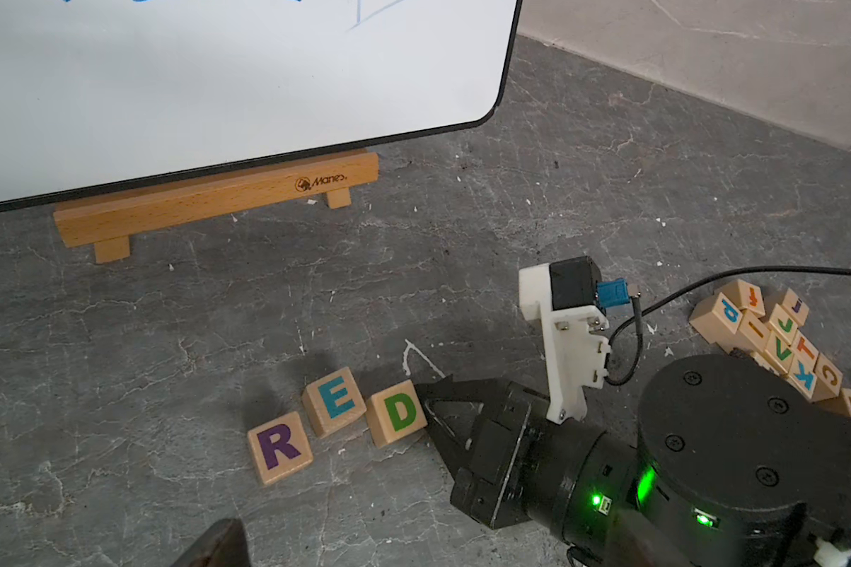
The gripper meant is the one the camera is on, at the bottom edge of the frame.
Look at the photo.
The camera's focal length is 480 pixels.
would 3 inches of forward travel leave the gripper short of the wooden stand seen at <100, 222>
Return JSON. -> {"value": true}
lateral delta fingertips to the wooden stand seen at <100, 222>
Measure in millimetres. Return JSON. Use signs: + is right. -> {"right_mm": -178}
